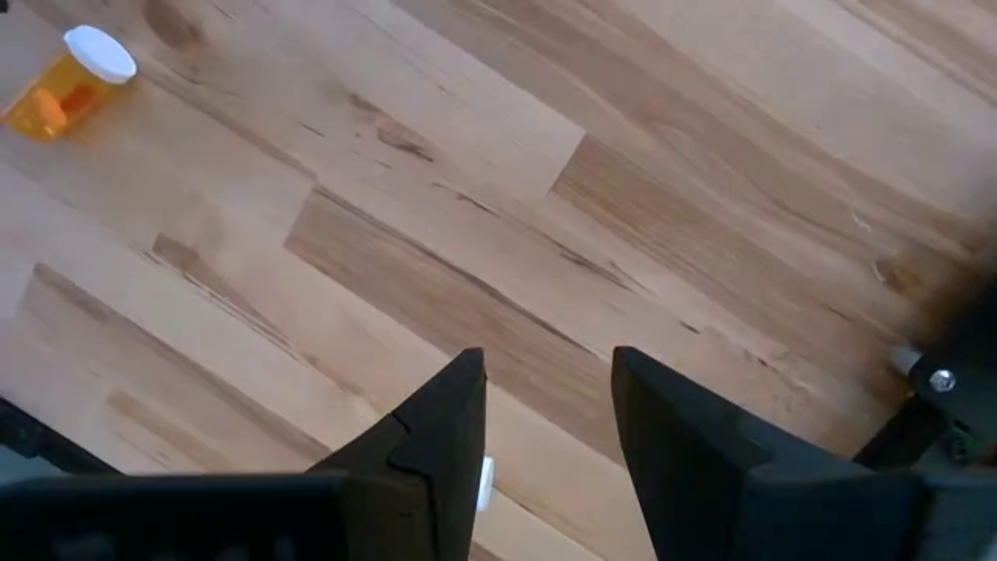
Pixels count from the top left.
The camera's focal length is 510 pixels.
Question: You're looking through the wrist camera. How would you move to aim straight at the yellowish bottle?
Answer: left 20.9 centimetres, up 6.7 centimetres

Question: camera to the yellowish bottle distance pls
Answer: 23.7 centimetres

